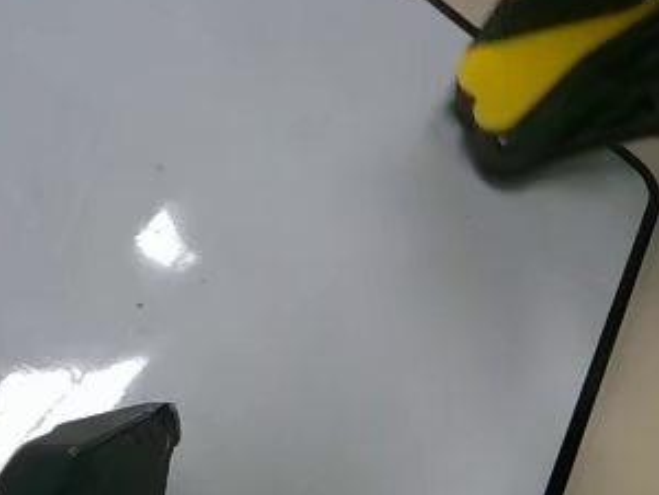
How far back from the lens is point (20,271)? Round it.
approximately 6 in
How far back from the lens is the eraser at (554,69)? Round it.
approximately 8 in
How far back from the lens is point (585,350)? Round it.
approximately 8 in
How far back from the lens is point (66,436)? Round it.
approximately 3 in
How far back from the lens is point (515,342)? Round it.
approximately 7 in
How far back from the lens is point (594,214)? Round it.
approximately 9 in
